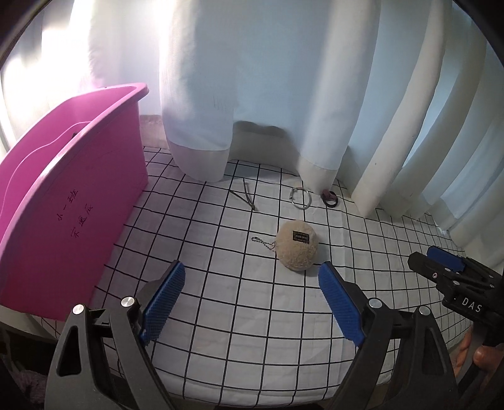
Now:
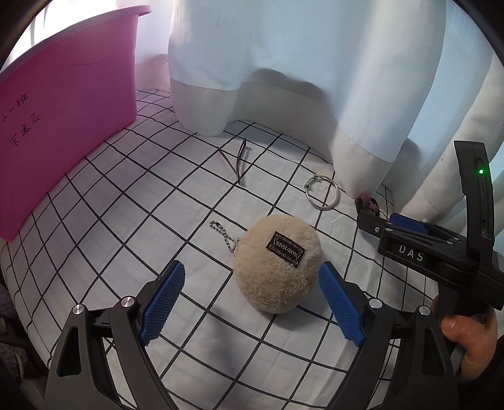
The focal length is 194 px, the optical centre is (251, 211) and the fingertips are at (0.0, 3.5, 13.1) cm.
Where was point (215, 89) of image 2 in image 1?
[217, 151]
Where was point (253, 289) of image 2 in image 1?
[294, 260]
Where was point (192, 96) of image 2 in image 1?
[199, 157]
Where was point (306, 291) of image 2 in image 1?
[316, 253]
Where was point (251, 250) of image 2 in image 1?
[287, 243]
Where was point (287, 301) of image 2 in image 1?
[310, 260]
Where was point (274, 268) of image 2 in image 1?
[300, 247]
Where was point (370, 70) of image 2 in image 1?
[317, 122]
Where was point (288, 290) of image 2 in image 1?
[309, 254]
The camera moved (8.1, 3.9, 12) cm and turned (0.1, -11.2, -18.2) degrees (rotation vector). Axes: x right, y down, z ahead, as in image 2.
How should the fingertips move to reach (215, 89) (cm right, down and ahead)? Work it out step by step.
Match in image 1: (217, 151)
Lens distortion: too large to triangulate
Estimated depth ≈ 19.4 cm
Right of the camera ≈ -4.3 cm
Down from the camera ≈ -14.4 cm
Offset = (right, down, depth) - fingertips = (-4.3, -14.4, 19.4) - (0.0, 3.5, 13.1) = (-4.3, -17.9, 6.3) cm
Between the fingers? no
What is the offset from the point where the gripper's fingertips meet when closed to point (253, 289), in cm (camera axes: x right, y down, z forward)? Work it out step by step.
Match in image 1: (294, 260)
Lens distortion: small
Without the rotation = (294, 260) rotated by (-0.1, 11.2, 18.2) degrees = (316, 281)
Parallax in x = 316 - 253 = 63 px
Pixels from centre = 316 - 251 = 65 px
Depth = (focal length × move right - pixels from centre × move ahead) / parallax = (194 × 8.1 - 65 × 12) / 63 = (1571.4 - 780) / 63 = 791.4 / 63 = 12.6 cm
Right of the camera ≈ 0.1 cm
Down from the camera ≈ 5.3 cm
Offset = (right, down, depth) - fingertips = (0.1, 5.3, 12.6) - (0.0, 3.5, 13.1) = (0.1, 1.8, -0.5) cm
Between the fingers? maybe
